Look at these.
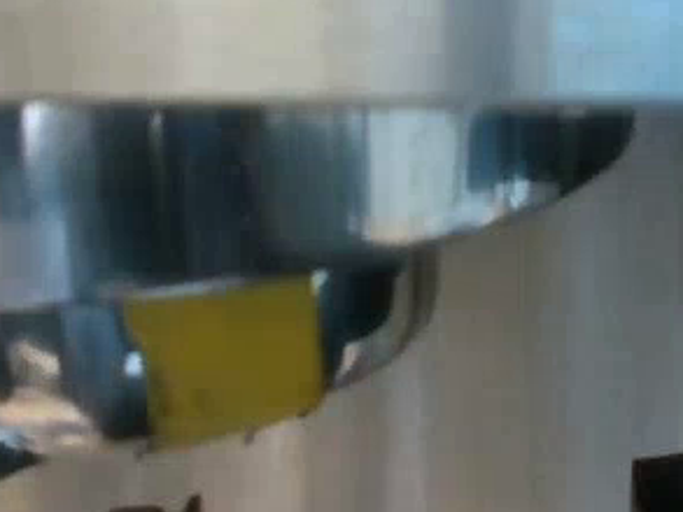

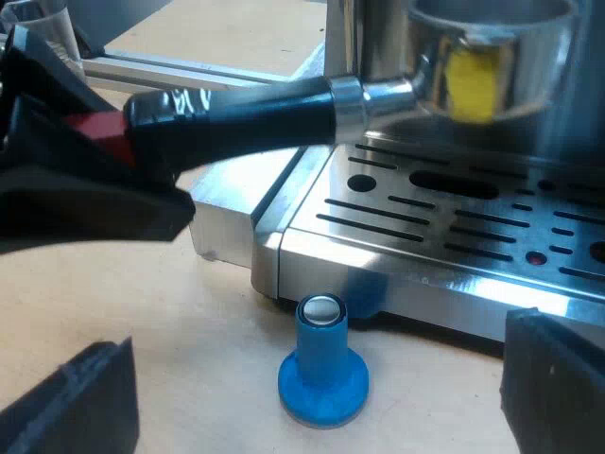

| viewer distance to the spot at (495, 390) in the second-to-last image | 186mm |
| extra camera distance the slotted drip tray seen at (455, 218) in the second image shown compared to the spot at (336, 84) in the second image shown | 144mm |
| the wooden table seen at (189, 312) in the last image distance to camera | 374mm |
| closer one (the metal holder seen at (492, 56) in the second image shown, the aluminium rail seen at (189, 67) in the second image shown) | the metal holder |
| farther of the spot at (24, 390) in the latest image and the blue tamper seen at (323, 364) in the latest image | the spot at (24, 390) in the latest image |
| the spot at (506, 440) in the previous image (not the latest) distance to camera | 188mm |
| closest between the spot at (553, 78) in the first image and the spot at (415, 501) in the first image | the spot at (553, 78) in the first image |
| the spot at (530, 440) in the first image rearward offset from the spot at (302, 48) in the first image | 121mm |
